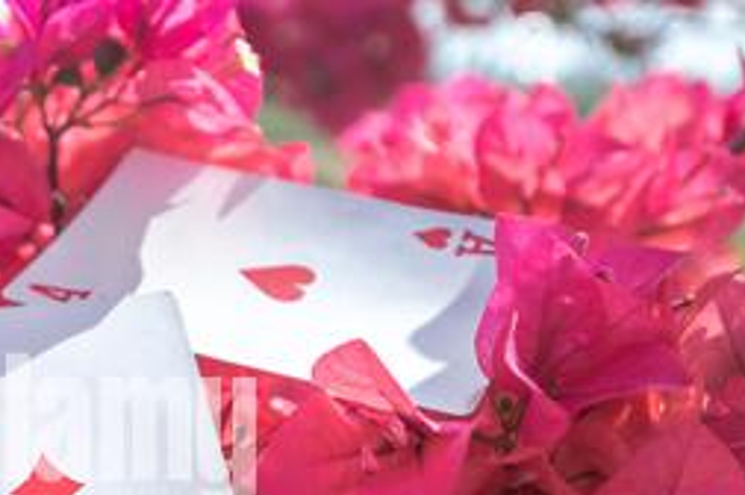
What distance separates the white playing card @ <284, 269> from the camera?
Looks like 44.5 centimetres.
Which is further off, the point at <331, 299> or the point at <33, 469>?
The point at <331, 299> is the farther one.
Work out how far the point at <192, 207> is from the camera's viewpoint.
It's 46.0 centimetres away.
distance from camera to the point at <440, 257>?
Approximately 45.1 centimetres.
